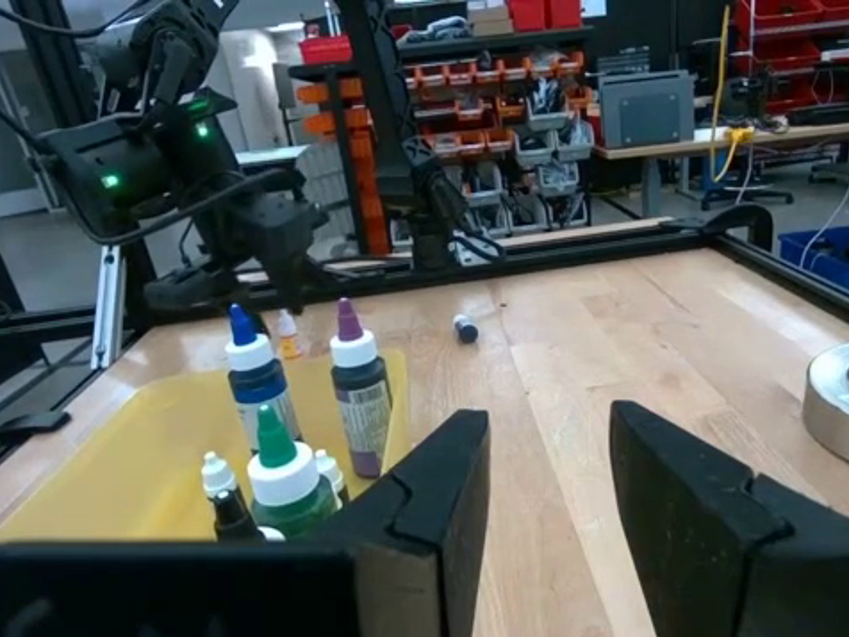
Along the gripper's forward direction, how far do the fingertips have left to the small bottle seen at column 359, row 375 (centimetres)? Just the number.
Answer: 22.3
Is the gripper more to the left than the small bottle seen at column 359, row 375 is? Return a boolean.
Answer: False
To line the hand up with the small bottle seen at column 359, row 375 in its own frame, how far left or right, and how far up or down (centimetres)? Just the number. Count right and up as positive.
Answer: -9.5, -9.7
